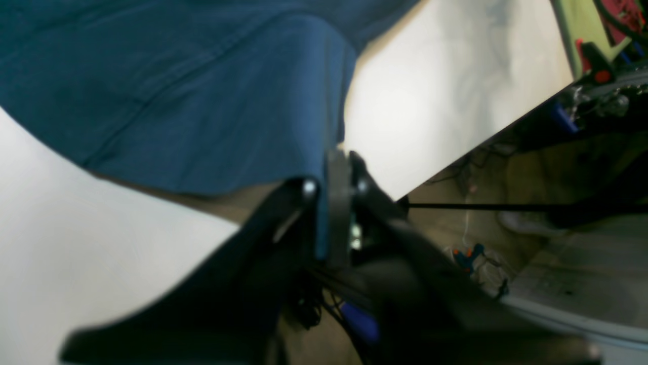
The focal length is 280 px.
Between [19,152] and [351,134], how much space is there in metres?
0.20

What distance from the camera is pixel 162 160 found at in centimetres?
16.7

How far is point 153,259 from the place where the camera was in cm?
16.4

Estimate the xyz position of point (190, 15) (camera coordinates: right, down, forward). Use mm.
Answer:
(-89, -108, 175)

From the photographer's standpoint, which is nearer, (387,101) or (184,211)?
(184,211)

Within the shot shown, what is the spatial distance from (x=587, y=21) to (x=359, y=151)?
0.46 metres

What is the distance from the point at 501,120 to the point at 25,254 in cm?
41.6

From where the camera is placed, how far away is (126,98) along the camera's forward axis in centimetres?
15.9

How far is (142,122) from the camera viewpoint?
0.538 ft

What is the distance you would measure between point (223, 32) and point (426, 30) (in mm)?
195

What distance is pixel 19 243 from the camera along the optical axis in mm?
138

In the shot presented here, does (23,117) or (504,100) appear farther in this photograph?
(504,100)

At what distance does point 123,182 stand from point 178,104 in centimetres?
5.7

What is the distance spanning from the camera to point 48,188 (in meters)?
0.14

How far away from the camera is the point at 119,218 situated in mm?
157

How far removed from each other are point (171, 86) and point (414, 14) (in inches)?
9.03

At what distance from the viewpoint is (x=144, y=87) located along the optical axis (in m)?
0.16

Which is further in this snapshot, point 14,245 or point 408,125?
point 408,125

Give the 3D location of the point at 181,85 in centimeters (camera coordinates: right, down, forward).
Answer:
(-9.4, -6.4, 17.4)

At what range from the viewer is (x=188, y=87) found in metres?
0.18

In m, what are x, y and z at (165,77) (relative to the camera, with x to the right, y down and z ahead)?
(-0.101, -0.066, 0.168)
